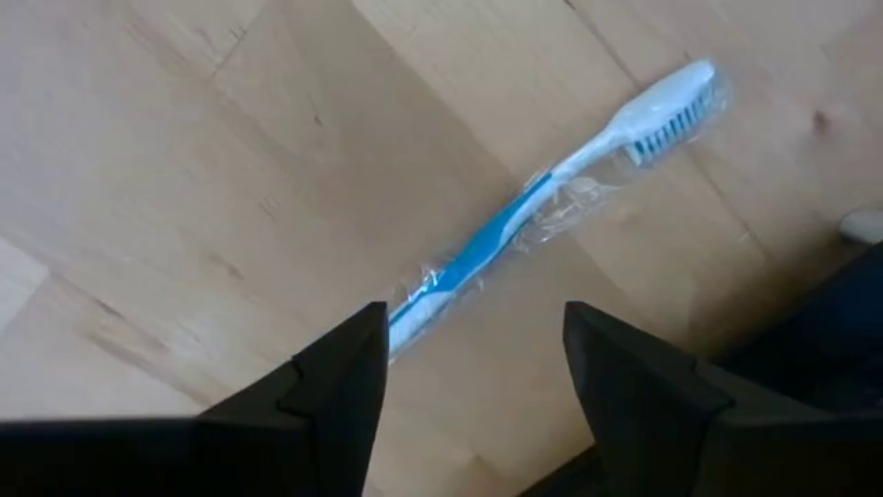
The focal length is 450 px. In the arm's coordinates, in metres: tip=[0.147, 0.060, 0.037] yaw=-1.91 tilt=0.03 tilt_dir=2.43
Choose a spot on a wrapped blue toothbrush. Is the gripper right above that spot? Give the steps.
Wrapped blue toothbrush: pixel (531, 207)
Where the gripper would land: (473, 251)
Offset right in the picture ~ 0.019 m
Offset up in the picture ~ 0.014 m
Picture right, in the arm's axes = (cos(yaw), sin(yaw)) = (cos(-1.91), sin(-1.91)) = (-0.333, -0.943)
Picture up, in the arm's axes = (-sin(yaw), cos(yaw)) = (0.943, -0.333)
Move = offset right * picture right + offset up * picture up = 0.019 * (-0.333, -0.943) + 0.014 * (0.943, -0.333) = (0.007, -0.023) m
Target = tip + move = (0.147, 0.060) + (0.007, -0.023) = (0.154, 0.037) m
Distance to move = sqrt(0.007**2 + (-0.023)**2) = 0.024 m
Lined up (within 0.02 m)? 0.024 >= 0.02, so no
